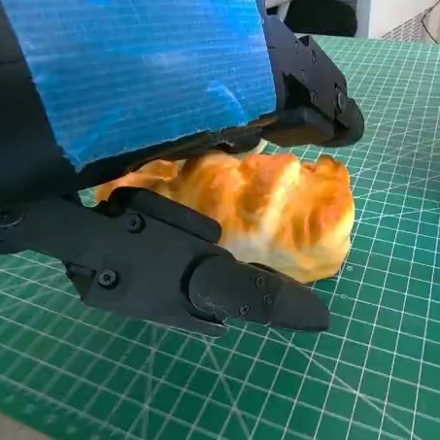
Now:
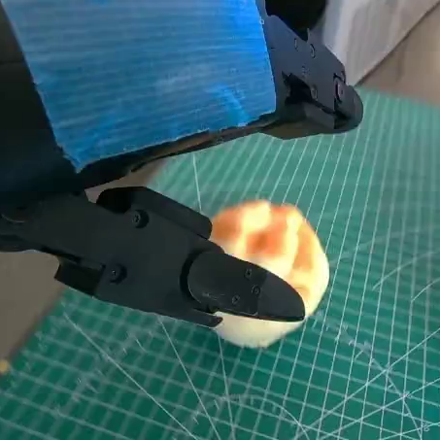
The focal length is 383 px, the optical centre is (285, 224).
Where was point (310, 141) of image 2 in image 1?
hidden
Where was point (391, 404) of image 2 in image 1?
hidden
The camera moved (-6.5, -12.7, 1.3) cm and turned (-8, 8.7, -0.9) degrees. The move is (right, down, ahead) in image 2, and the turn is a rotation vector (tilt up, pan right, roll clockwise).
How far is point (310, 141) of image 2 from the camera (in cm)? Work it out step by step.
In image 1: hidden, so can't triangulate
Depth by eye: about 31.5 cm
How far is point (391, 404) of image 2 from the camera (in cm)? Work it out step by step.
In image 1: hidden, so can't triangulate
Depth by eye: about 18.7 cm
